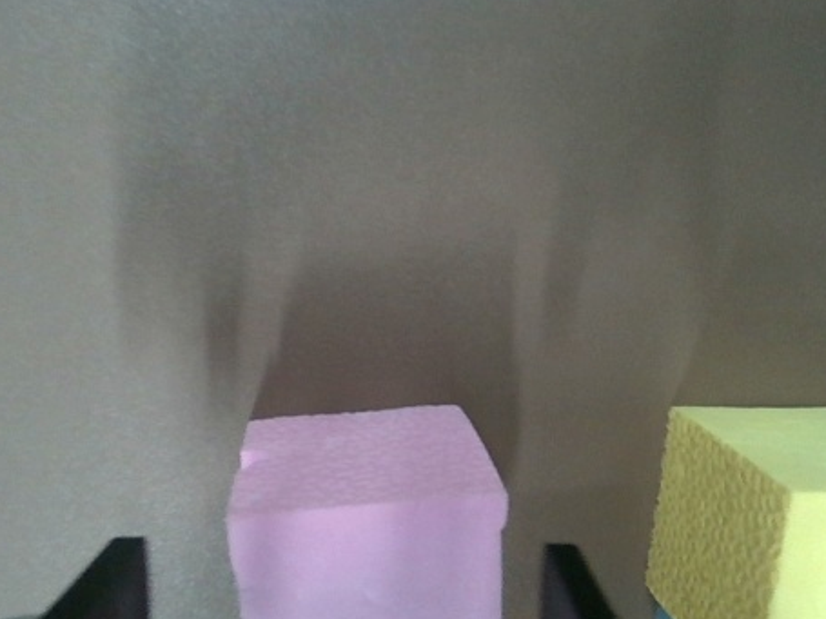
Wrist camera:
1. The pink block at 367,518: lateral and vertical shift needed to align the TCP (inches)? Answer in JSON. Positive means right and up.
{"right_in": 0.2, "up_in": 1.0}
2. Which direction and how far sideways to align the fingertips with the yellow block at 810,536 (inches)? Answer in JSON. Count right as positive.
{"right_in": 4.1}
3. In the gripper frame, how far must I translate up or down so I'm aligned with the yellow block at 810,536 (inches)? Answer in JSON. Use signs: + is up.
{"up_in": 0.6}
